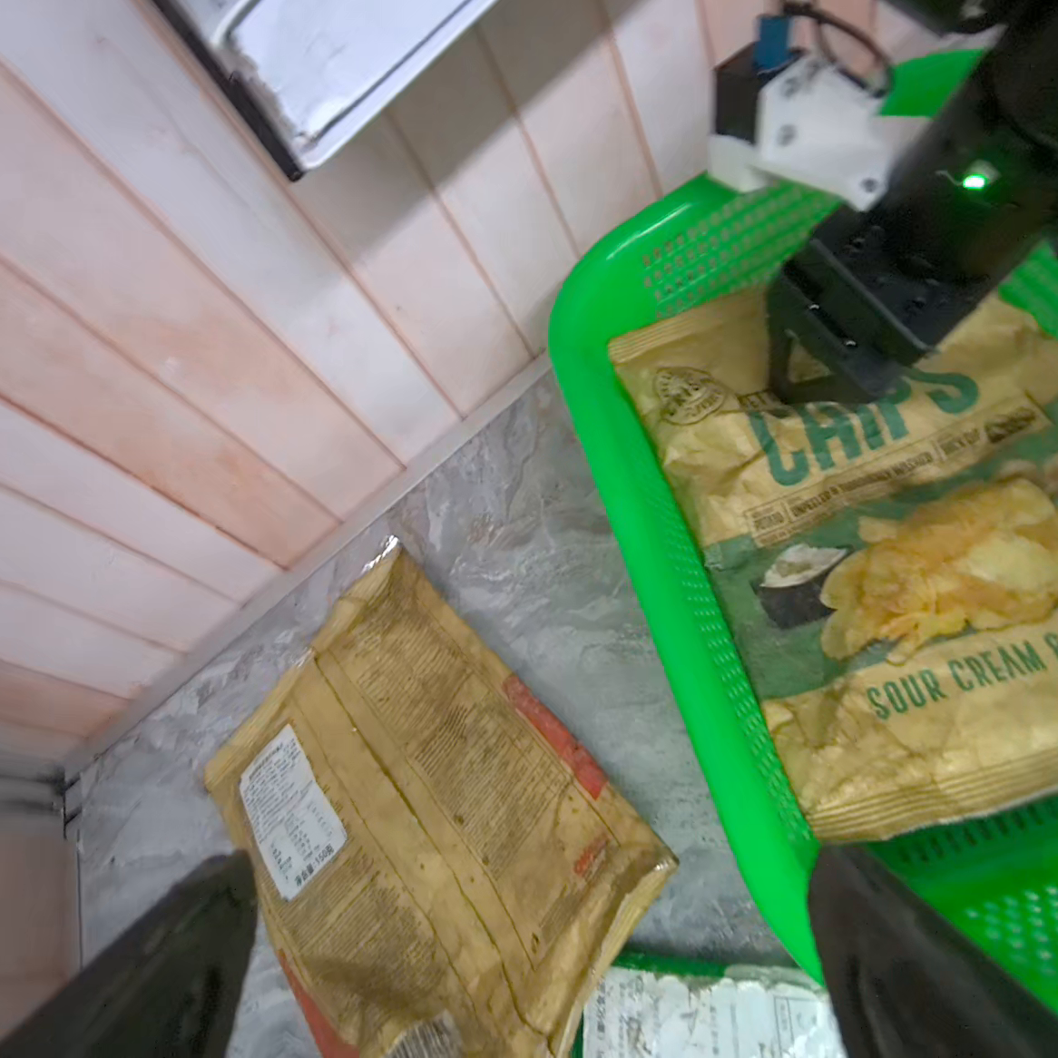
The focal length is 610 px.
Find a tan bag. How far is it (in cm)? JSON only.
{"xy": [460, 866], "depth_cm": 33.2}
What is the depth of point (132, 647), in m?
0.50
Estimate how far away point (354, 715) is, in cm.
39.2
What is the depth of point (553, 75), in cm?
37.8
